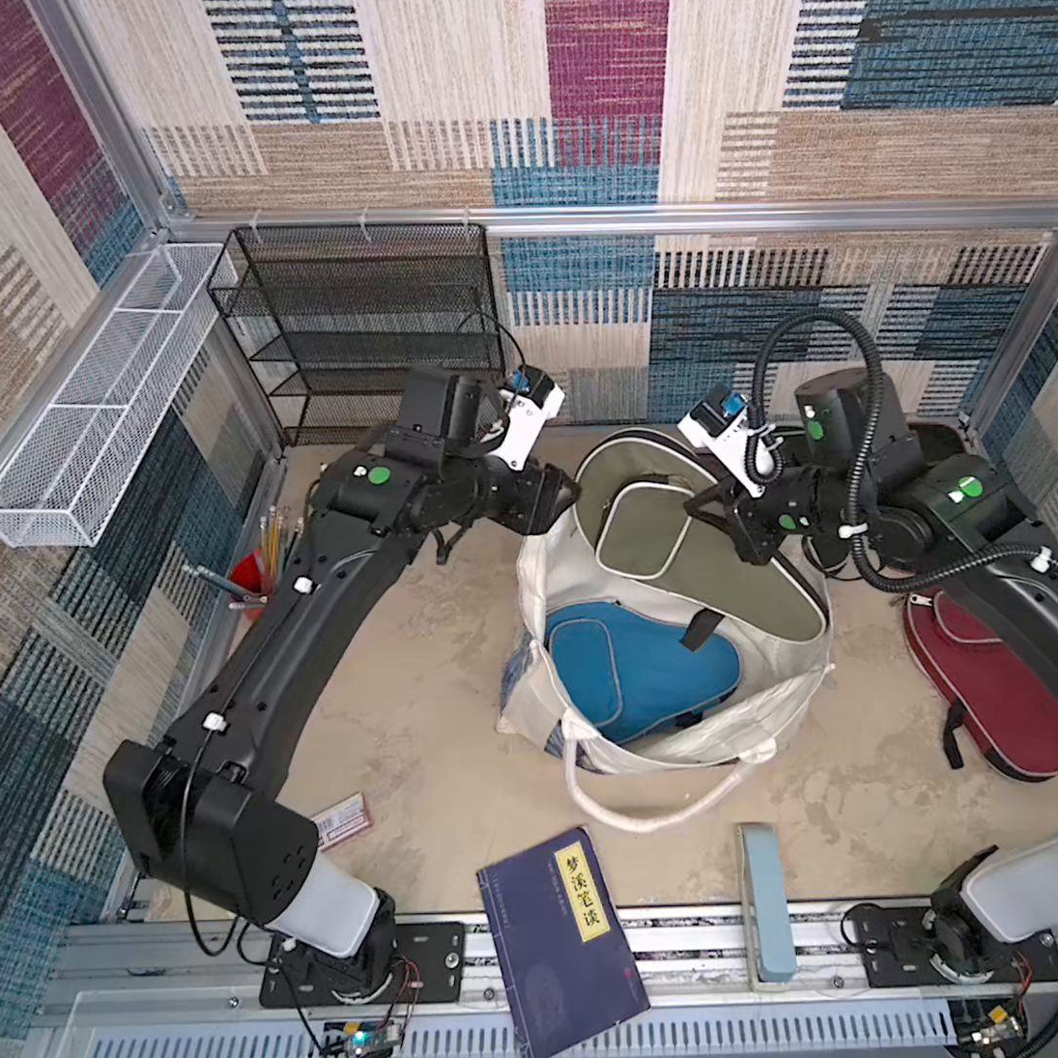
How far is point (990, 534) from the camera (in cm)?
47.0
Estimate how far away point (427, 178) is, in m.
0.93
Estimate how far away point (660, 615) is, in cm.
96.7
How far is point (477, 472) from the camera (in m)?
0.64
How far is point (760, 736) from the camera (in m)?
0.66
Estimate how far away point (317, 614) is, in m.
0.47
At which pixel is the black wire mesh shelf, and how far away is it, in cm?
(317, 300), 107.5 cm
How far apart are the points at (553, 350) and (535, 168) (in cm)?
29.2
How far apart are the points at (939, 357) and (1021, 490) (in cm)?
24.6
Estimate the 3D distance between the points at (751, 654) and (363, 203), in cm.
77.0
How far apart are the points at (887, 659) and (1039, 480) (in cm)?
40.4
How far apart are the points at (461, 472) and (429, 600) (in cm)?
45.6
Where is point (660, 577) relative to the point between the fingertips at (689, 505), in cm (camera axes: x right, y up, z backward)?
-2.2, -7.6, -6.7
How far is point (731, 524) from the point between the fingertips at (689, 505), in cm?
10.7
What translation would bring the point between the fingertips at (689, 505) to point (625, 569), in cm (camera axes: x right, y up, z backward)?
-5.9, -6.8, -6.4
